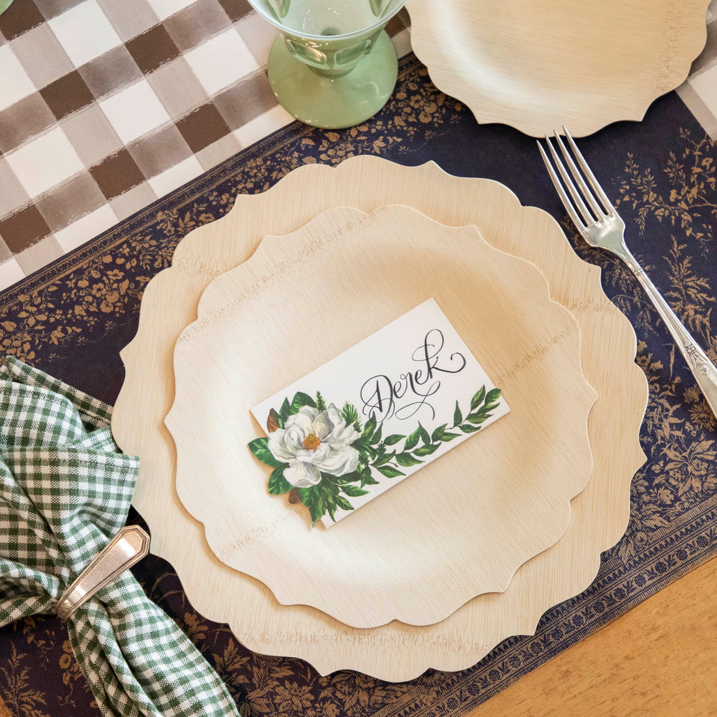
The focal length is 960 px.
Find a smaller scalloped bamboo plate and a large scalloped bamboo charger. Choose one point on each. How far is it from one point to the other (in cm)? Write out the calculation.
Smaller scalloped bamboo plate: pixel (438, 500), depth ≈ 49.7 cm
Large scalloped bamboo charger: pixel (478, 612), depth ≈ 48.5 cm
Gap in the image plane ≈ 5.8 cm
Depth gap = 49.7 − 48.5 = 1.2 cm
Distance = √(gap in the image plane² + depth gap²) = √(5.8² + 1.2²) = 5.9 cm
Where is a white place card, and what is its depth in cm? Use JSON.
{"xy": [375, 415], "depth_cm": 50.2}
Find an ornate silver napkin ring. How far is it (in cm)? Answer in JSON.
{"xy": [105, 568], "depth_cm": 47.6}
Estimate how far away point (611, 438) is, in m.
0.490
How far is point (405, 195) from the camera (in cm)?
50.6
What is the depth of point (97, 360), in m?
0.534
